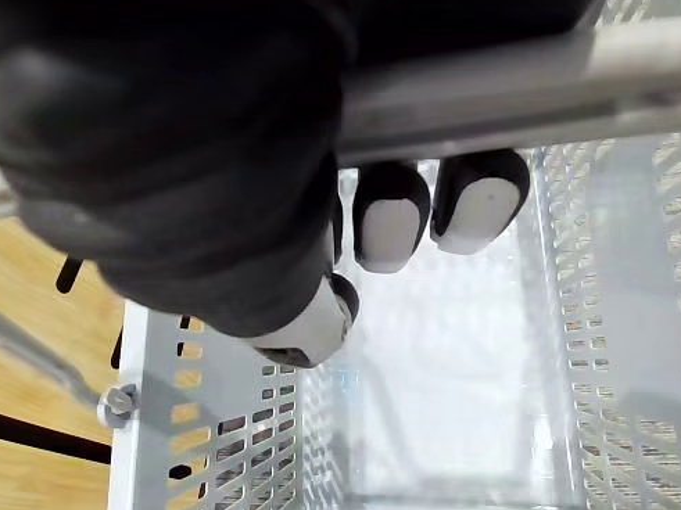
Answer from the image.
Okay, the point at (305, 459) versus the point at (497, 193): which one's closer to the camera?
the point at (497, 193)

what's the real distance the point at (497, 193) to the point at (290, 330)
5.0 centimetres

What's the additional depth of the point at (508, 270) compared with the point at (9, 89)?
30.6 centimetres

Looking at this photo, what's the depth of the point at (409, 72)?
6.7 centimetres

